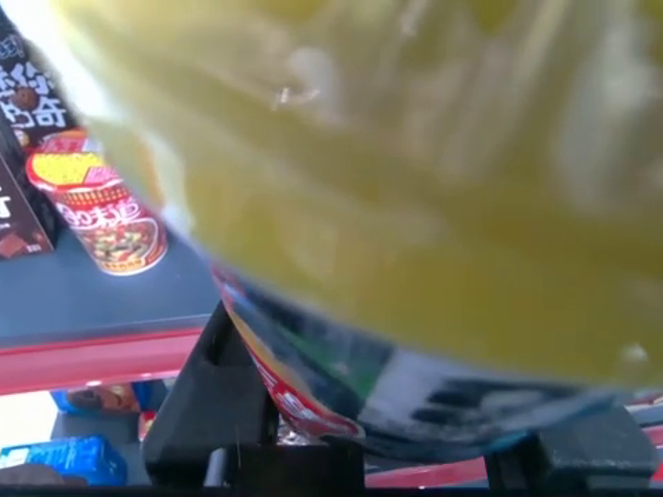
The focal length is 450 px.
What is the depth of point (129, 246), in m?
0.374
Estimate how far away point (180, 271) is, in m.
0.399
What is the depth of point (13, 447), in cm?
60.3
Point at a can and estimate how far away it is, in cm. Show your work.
Location: (116, 227)
Endpoints: (46, 141), (148, 268)
Apparent span = √((148 − 46)² + (268 − 141)²) = 163 px
Actual span ≈ 12.8 cm
Depth = focal length × actual span ÷ apparent span = 450 × 12.8 ÷ 163 = 35.3 cm
